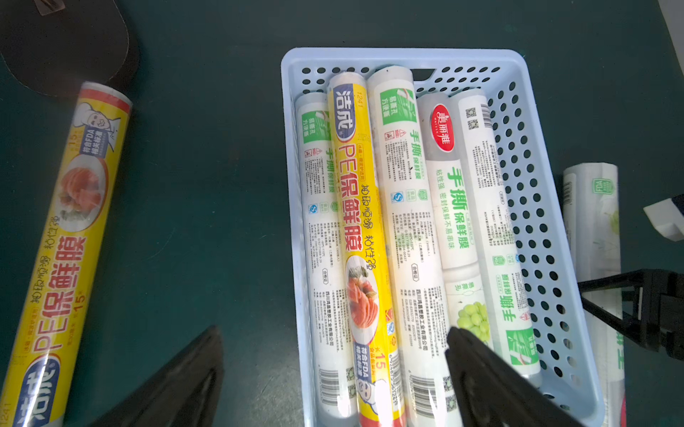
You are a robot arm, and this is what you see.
1. If the photo were rotated a quarter turn clockwise, would the basket at pixel column 447, row 70 end up nearer the bottom or top?
Bottom.
2. Judging by the camera image, is 'the gripper is not to the left of the white roll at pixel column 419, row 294' true or false?
False.
